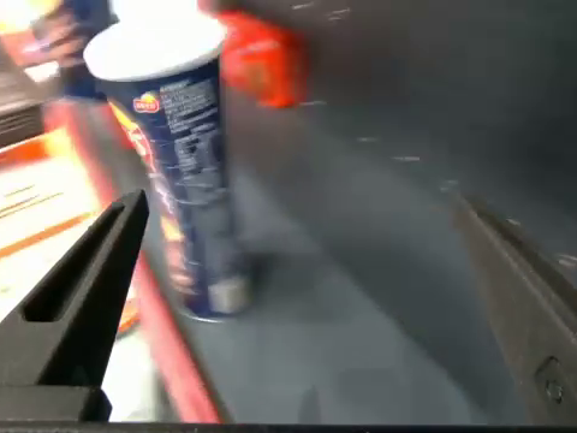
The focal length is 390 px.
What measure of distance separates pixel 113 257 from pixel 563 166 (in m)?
0.336

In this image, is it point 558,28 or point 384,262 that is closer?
point 558,28

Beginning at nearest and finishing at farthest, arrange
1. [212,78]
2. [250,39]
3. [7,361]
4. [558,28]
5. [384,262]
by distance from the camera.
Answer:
1. [7,361]
2. [212,78]
3. [558,28]
4. [384,262]
5. [250,39]

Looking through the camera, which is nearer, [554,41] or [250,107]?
[554,41]

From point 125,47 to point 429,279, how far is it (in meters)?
0.301

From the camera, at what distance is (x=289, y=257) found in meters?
0.376

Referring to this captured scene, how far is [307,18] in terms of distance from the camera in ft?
1.653

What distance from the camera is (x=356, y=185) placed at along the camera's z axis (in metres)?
0.461

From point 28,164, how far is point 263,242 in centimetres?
65.8

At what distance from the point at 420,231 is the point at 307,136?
8.50 inches

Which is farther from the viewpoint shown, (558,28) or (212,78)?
(558,28)

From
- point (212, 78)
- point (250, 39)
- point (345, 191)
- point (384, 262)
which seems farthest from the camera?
point (250, 39)

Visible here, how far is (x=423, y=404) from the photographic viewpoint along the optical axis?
27.8 cm

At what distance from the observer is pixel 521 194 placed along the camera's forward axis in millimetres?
345

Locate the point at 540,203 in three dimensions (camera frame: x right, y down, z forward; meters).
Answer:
(0.208, -0.011, 0.334)

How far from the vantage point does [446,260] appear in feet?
1.234

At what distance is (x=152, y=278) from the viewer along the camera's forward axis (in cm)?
35.5

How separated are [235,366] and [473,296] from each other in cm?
21.0

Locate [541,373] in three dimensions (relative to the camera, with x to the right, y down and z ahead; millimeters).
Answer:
(52, 32, 83)

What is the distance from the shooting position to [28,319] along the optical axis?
0.247 ft

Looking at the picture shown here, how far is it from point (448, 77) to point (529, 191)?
0.122 metres

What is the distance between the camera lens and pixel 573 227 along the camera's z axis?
12.54 inches

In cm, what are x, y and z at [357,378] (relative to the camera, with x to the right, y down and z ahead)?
(5.0, 11.8, 29.0)
